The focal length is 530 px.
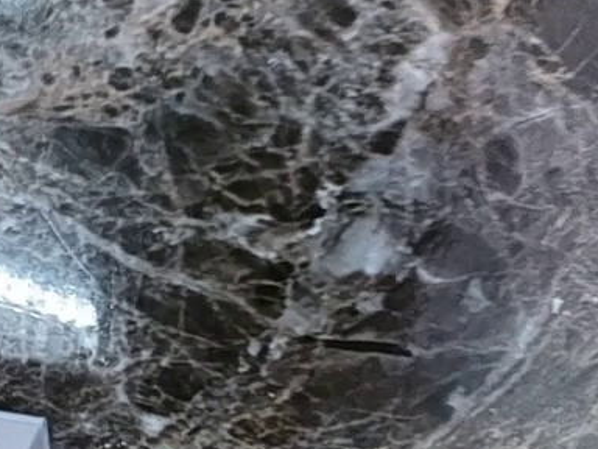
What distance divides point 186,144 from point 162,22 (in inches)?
0.76

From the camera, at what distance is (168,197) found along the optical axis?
8.3 centimetres

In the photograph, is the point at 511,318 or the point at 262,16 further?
the point at 511,318

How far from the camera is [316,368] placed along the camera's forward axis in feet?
0.312

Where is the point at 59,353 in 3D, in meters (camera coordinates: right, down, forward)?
(-0.043, 0.023, 0.088)

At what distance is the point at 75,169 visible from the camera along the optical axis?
0.262ft

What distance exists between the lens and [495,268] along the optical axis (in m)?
0.094

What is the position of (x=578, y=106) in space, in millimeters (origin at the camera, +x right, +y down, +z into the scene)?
(51, -21, 87)

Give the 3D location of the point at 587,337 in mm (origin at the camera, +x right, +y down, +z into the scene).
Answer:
(62, 24, 102)

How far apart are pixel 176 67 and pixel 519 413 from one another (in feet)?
0.318

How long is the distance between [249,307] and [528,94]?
0.061 metres

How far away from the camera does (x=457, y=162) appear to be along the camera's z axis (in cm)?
8.7

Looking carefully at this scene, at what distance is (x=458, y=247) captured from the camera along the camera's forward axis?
0.092 m

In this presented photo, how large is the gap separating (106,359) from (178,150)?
4.0cm

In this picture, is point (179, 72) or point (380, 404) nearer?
point (179, 72)

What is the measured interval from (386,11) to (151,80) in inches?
1.51

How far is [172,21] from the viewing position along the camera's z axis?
2.98 inches

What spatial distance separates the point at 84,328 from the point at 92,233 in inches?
0.70

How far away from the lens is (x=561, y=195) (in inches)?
3.61

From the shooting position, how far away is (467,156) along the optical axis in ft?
0.286
